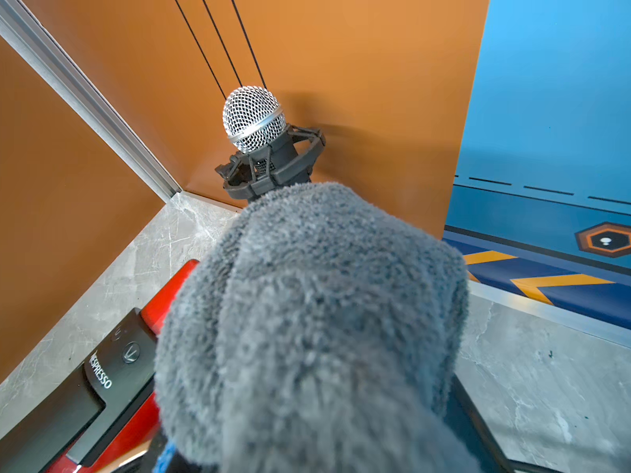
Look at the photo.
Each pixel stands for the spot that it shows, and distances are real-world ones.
1. how far is it the spot at x=129, y=256 to the spot at x=34, y=255
I get 0.139 metres.
2. Could you check which is nearer to the camera, the spot at x=10, y=319 or the spot at x=553, y=243?
The nearer one is the spot at x=553, y=243.
3. I need to know if the spot at x=266, y=132 is closer than 0.1 metres to the camera.
no
4. Report the point-to-point distance between the spot at x=44, y=258 and the spot at x=10, y=319.
Around 0.105 metres, point to point.
